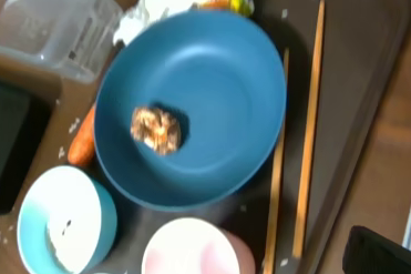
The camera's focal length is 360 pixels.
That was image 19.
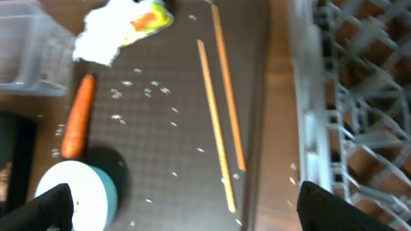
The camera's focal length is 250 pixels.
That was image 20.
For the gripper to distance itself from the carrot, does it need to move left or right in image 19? Right.
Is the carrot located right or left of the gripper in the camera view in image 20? Left.
